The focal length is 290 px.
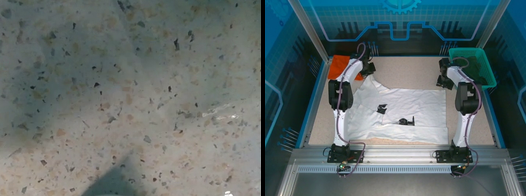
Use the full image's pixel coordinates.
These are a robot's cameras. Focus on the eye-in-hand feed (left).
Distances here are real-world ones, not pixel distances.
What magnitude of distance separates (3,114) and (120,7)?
0.06 m

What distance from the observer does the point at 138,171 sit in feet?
0.40

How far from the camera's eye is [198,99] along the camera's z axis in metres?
0.12

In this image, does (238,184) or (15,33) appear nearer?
(15,33)

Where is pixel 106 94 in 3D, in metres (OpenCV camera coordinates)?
(-0.010, -0.001, 0.116)

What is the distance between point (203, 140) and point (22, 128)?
0.08 metres

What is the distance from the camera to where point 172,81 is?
0.12 metres

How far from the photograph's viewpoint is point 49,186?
117 mm

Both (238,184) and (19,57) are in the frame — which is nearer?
(19,57)

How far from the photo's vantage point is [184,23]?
11.8 centimetres

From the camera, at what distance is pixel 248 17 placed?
0.399ft

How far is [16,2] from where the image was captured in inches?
4.19

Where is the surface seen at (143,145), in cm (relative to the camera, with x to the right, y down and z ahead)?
(0.5, 2.0, 12.1)

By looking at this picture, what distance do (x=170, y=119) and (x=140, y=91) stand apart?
0.02m

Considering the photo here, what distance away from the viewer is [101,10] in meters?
0.11
